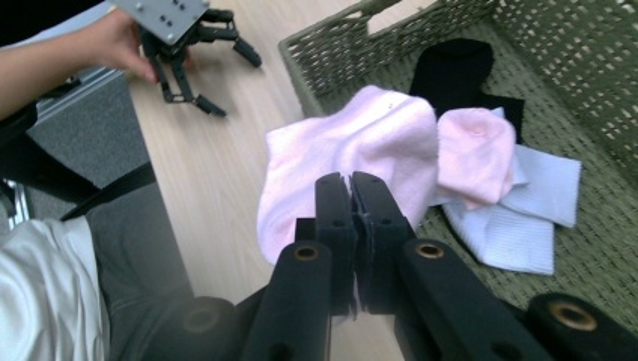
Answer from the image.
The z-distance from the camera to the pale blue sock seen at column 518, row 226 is 0.31 m.
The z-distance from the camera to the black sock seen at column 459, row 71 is 0.36 m.
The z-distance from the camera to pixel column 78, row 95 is 1.42 m.
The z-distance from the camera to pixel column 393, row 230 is 0.08 m.
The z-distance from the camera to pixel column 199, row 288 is 0.36 m.
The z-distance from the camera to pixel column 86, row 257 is 0.45 m.
